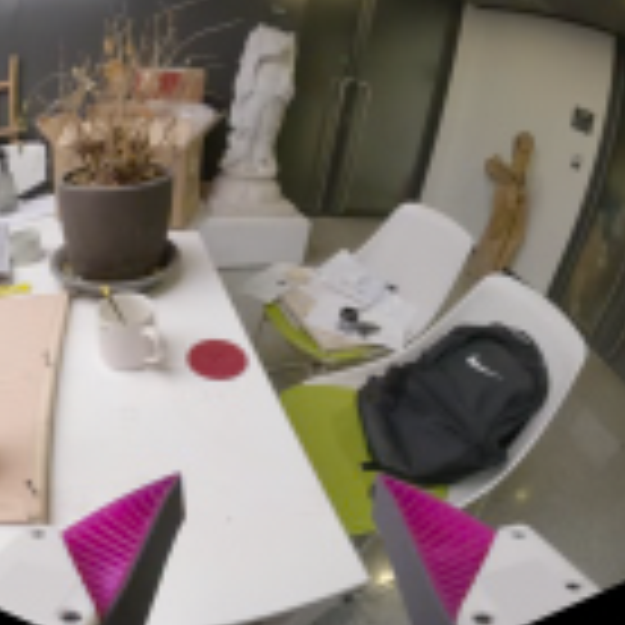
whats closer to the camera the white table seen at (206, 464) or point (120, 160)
The white table seen at (206, 464), by the look of it.
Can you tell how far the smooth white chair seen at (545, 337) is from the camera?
The camera is 85.1 cm from the smooth white chair seen at (545, 337).
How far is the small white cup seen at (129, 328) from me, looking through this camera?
About 48.5 cm.
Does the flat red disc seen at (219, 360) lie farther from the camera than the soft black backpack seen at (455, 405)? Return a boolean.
false
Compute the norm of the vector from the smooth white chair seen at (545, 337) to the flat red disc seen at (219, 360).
Around 76.6 cm.
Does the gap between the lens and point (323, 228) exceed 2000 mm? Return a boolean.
true
